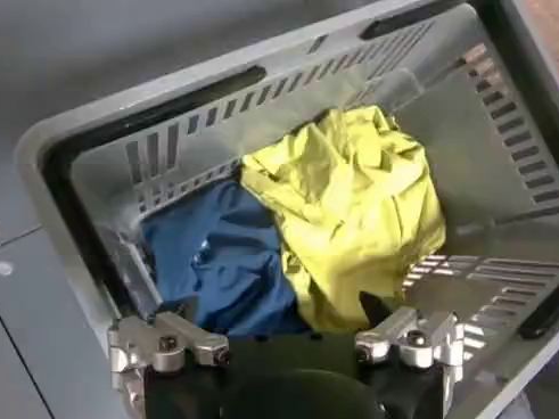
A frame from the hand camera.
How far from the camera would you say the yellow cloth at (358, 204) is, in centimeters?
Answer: 41
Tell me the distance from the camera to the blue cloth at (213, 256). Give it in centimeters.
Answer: 39
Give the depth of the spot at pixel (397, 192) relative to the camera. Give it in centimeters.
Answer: 43
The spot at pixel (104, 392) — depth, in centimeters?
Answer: 39
